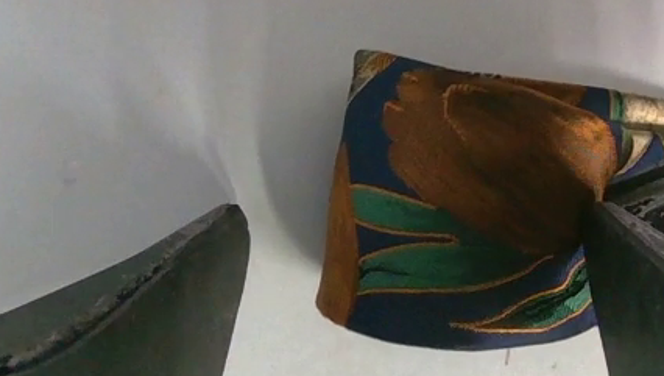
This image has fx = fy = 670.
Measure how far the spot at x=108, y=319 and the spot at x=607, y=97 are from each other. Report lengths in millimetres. roughly 172 mm
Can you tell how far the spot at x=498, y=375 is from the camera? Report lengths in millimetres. roughly 203 mm
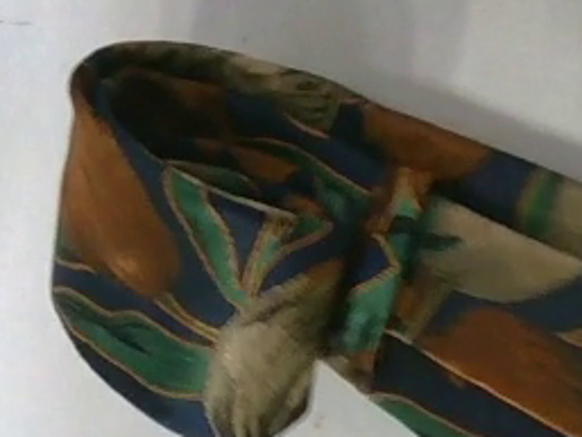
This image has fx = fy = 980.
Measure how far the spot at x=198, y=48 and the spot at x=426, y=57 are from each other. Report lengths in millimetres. roughly 56 mm
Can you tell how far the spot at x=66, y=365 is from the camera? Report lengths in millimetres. roughly 309 mm
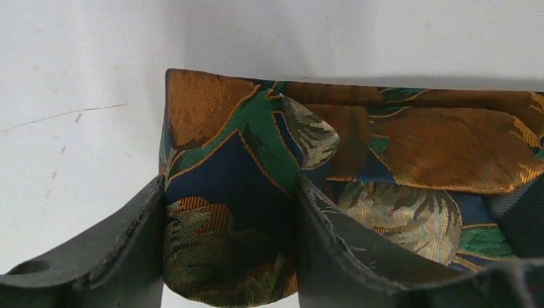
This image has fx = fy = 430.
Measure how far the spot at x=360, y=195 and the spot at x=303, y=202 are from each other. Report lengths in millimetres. roughly 65 mm
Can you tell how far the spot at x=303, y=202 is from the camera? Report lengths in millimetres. roughly 123 mm
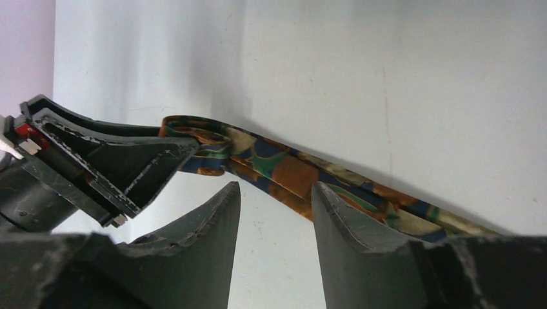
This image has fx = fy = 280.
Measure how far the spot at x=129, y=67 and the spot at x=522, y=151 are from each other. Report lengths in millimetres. roughly 474 mm
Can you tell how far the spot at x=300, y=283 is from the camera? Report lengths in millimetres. roughly 272 mm
